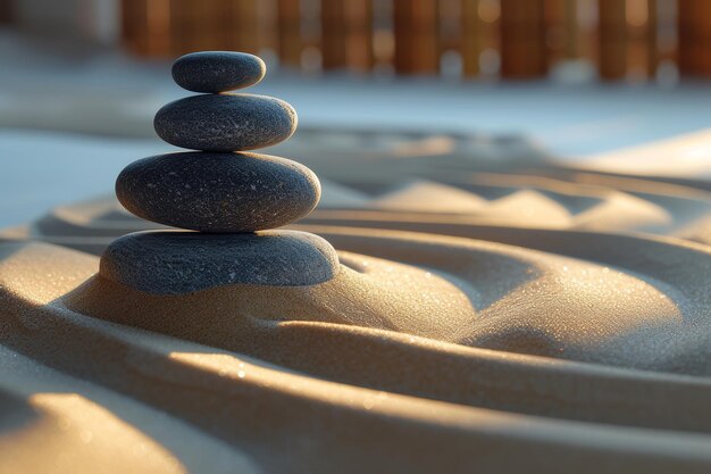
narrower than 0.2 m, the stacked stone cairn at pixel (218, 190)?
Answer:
yes
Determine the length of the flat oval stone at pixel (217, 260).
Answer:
0.099 m
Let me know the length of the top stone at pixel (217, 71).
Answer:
0.041 m
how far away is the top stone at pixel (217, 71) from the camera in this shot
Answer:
0.660 m
